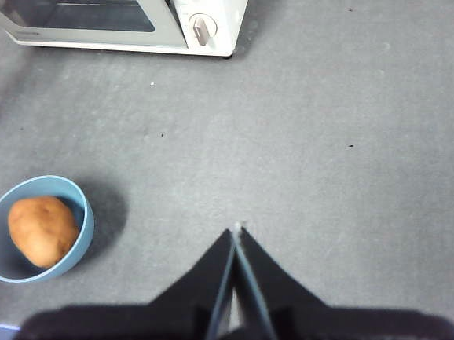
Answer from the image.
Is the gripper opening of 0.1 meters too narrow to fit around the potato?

no

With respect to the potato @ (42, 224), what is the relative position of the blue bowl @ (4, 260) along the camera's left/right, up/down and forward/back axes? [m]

0.046 meters left; 0.040 meters down; 0.009 meters forward

